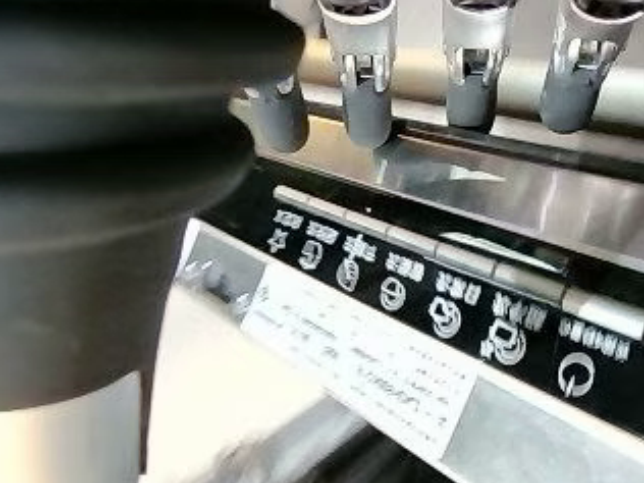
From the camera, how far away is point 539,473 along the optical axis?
0.469 feet

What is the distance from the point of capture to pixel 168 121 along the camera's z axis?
0.07 m

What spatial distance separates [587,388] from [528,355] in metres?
0.02

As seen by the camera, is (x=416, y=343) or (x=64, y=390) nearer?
(x=64, y=390)

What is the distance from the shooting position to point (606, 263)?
13.7 centimetres

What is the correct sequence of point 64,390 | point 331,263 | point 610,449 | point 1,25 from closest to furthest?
point 1,25 → point 64,390 → point 610,449 → point 331,263

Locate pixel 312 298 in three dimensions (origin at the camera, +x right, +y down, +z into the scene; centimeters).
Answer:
(-0.3, 1.9, 21.4)

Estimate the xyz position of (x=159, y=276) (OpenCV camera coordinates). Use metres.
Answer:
(-0.018, 0.004, 0.076)

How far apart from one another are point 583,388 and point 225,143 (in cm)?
10.4

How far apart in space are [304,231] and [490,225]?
8.1cm

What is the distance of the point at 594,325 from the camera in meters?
0.14

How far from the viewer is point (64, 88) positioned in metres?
0.06

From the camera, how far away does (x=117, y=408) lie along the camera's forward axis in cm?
9.4

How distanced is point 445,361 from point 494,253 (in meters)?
0.03

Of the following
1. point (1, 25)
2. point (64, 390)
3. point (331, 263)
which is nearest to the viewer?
point (1, 25)

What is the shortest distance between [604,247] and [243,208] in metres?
0.15

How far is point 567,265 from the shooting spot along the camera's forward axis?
0.488 feet

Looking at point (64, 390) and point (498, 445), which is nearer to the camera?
point (64, 390)

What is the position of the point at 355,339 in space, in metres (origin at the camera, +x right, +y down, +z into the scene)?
(0.010, 0.030, 0.194)

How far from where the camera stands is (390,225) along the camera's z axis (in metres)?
0.20

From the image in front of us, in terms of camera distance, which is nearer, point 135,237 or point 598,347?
point 135,237

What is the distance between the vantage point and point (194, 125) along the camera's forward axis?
6.8cm
